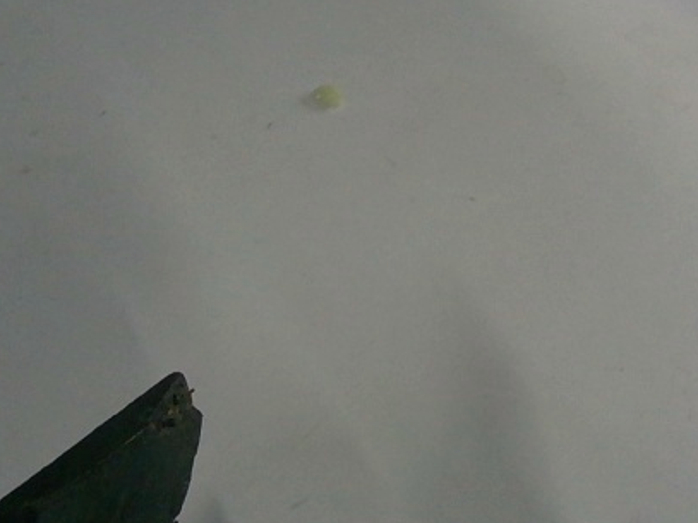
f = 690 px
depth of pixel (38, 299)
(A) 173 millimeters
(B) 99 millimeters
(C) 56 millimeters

(A) 173 millimeters

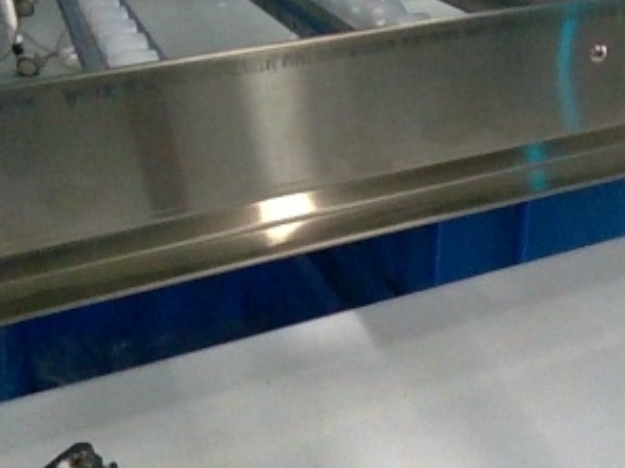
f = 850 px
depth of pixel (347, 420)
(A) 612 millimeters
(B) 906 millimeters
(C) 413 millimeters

(C) 413 millimeters

